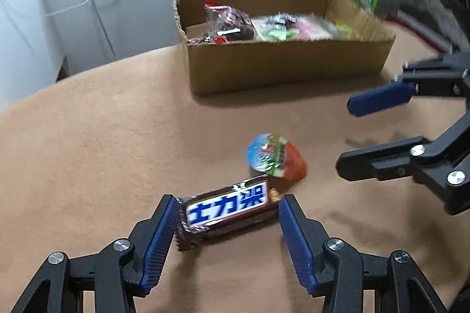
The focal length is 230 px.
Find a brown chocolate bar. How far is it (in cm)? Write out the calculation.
Location: (221, 211)
Endpoints: (217, 189), (232, 231)
Size in pixels = √((232 - 217)² + (231 - 189)²) = 45 px
Real size ≈ 2.9 cm
Depth = focal length · real size / size in pixels = 230 · 2.9 / 45 = 14.8 cm
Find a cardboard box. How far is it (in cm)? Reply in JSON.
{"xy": [238, 65], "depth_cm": 20.3}
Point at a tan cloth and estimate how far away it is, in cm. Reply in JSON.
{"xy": [81, 160], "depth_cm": 18.2}
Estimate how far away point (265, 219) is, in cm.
15.4
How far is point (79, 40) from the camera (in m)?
0.55
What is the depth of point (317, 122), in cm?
21.3
